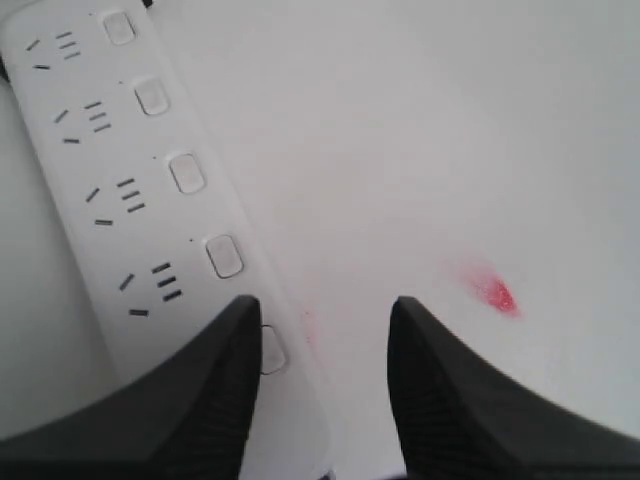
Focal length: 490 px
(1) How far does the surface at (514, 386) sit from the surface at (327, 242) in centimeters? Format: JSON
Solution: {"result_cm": 16.4}
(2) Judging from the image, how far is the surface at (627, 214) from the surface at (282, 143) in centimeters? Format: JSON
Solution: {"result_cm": 17.9}
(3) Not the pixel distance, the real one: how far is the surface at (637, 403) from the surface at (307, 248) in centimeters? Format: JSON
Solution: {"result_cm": 16.5}
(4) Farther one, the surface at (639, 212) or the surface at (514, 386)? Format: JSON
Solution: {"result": "surface at (639, 212)"}
